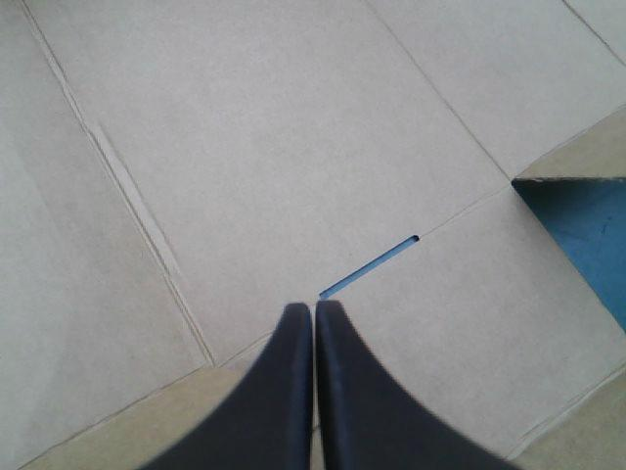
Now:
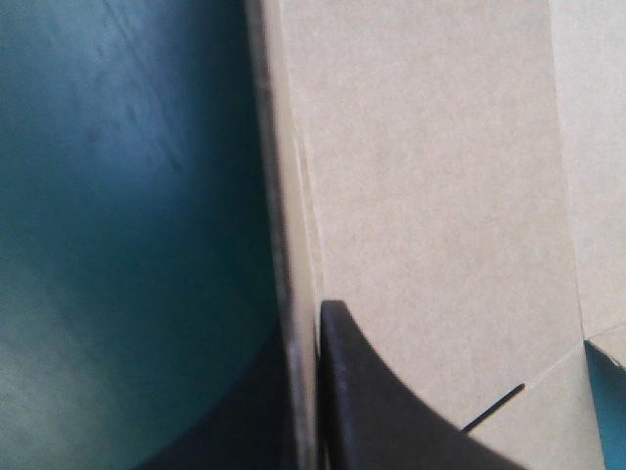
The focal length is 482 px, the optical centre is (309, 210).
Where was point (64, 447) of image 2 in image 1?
out of view
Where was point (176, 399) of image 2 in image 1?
out of view
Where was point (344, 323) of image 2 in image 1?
on the gripper
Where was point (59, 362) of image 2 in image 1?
out of view
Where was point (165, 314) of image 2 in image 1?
out of view
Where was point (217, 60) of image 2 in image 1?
out of view
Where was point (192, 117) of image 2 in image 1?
out of view
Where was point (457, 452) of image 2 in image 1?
on the gripper
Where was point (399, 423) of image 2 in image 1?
on the gripper
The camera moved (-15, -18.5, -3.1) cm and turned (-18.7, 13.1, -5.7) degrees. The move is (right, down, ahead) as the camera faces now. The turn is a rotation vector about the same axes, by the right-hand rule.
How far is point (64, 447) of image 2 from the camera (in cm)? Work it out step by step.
In image 1: out of view, so can't triangulate
Depth by eye ≈ 20.9 cm
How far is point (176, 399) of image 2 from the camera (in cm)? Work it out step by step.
In image 1: out of view, so can't triangulate
Depth by eye ≈ 21.9 cm
